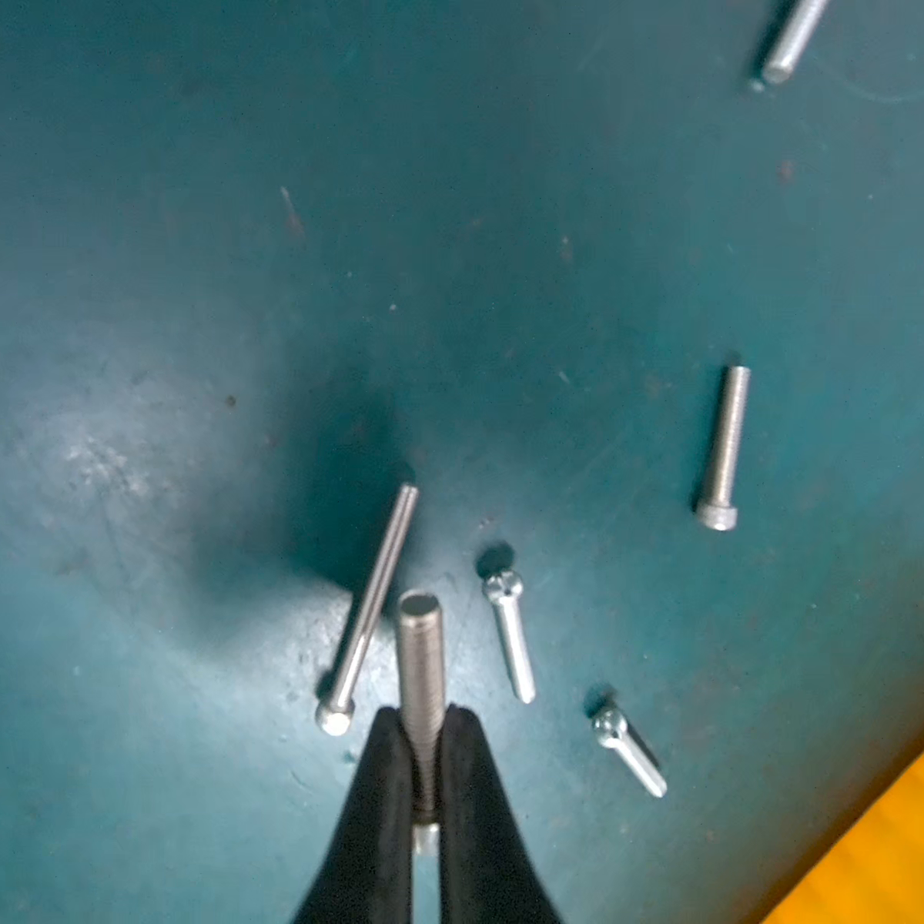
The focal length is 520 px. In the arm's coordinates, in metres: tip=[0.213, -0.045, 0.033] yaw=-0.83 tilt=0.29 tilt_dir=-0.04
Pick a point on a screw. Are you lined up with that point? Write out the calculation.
Screw: pixel (500, 588)
Where the gripper would land: (431, 741)
Error right in the image ≈ 0.020 m
Error up in the image ≈ 0.016 m
Image right, in the arm's axes = (cos(yaw), sin(yaw)) = (cos(-0.83), sin(-0.83)) = (0.675, -0.738)
Image up, in the arm's axes = (-sin(yaw), cos(yaw)) = (0.738, 0.675)
Move = error right × image right + error up × image up = 0.020 × (0.675, -0.738) + 0.016 × (0.738, 0.675) = (0.025, -0.004) m
New position = tip + move = (0.213, -0.045) + (0.025, -0.004) = (0.238, -0.049) m
Length of the move = √(0.025² + (-0.004)²) = 0.025 m
Lined up (within 0.02 m)? 0.025 ≥ 0.02, so no
